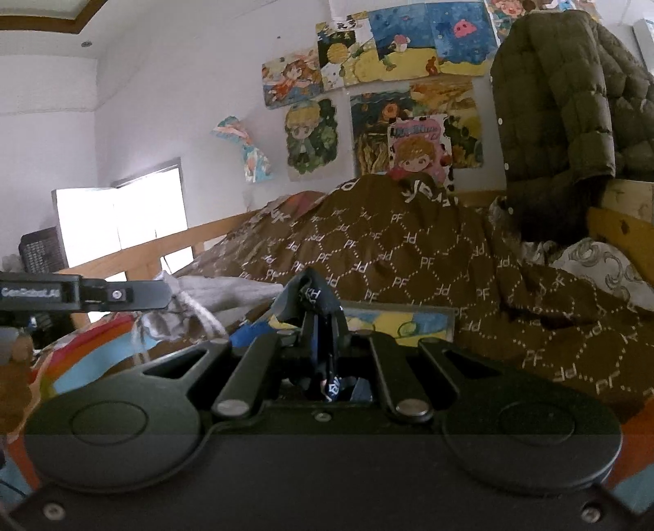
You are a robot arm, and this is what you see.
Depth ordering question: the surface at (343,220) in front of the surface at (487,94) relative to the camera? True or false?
True
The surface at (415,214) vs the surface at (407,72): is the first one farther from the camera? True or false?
False
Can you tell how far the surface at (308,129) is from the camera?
~1298 mm
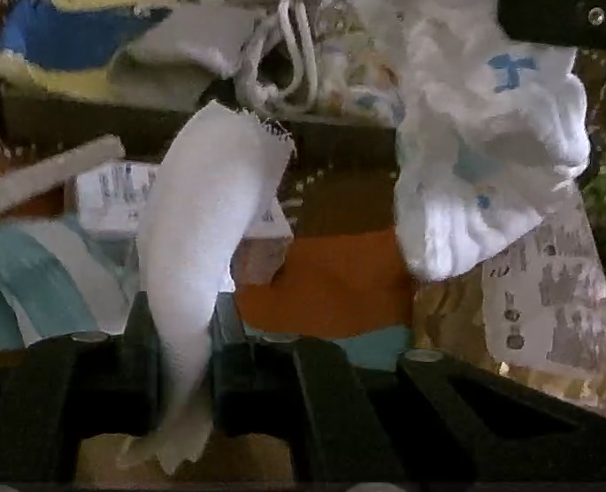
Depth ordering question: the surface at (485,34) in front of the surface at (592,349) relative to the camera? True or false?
True
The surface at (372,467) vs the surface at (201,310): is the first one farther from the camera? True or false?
False
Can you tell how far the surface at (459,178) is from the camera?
~192 mm
